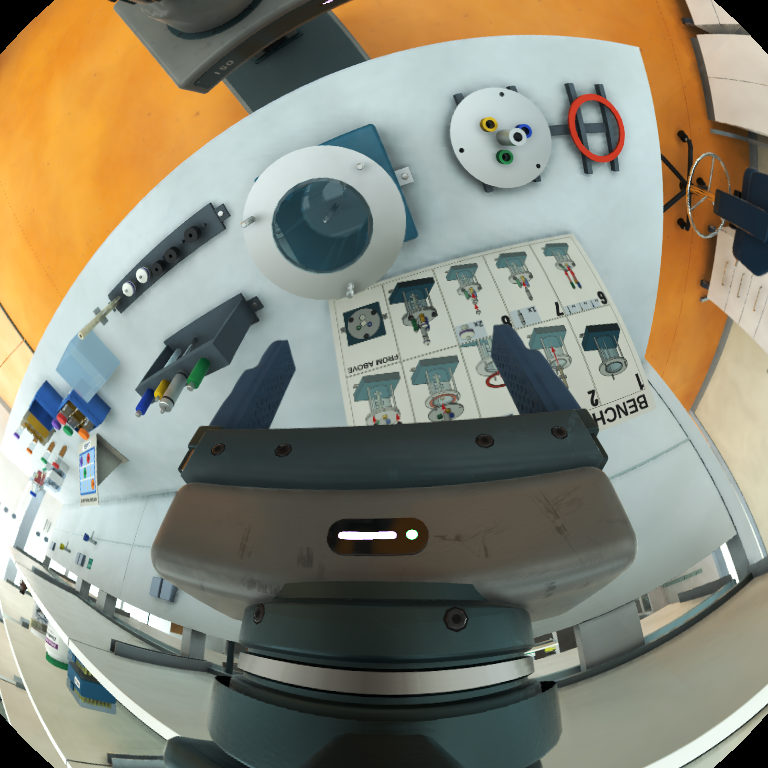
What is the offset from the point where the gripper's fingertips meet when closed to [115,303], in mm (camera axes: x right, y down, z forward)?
(-507, -131, 239)

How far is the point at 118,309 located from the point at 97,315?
0.184ft

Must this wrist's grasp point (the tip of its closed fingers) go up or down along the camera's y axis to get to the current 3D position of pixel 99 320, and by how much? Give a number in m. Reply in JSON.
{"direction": "up", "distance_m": 0.092}

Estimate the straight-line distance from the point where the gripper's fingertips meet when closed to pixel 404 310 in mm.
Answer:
279

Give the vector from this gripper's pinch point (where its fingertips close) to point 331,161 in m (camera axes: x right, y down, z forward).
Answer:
(-0.047, -0.164, 0.040)

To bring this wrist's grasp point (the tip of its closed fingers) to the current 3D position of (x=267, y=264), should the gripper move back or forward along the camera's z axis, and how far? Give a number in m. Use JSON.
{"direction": "forward", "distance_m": 0.100}

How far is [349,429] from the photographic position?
79 mm

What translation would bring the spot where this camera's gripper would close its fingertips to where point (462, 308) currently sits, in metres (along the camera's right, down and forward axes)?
(0.105, -0.084, 0.242)

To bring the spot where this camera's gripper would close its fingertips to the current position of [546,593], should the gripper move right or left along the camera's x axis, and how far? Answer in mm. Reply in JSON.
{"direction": "right", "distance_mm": 26}

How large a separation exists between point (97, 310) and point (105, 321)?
0.027 metres

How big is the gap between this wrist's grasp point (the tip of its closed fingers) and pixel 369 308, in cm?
29.6

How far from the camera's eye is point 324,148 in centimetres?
19.4

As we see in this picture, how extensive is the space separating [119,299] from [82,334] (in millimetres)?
118

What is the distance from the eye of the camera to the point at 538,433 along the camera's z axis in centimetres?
7.0

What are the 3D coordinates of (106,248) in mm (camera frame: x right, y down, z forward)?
(-504, -246, 350)

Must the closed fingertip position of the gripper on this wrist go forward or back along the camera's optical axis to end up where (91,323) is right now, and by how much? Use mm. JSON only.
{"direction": "forward", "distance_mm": 182}

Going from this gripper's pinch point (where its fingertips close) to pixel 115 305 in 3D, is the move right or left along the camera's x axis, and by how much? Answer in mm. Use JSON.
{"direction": "left", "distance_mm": 508}

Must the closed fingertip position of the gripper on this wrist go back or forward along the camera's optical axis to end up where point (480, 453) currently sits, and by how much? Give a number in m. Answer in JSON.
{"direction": "back", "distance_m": 0.095}

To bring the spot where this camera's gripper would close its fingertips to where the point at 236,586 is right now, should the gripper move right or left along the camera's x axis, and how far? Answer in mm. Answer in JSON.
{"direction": "left", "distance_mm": 32}

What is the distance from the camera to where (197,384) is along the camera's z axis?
0.346 m
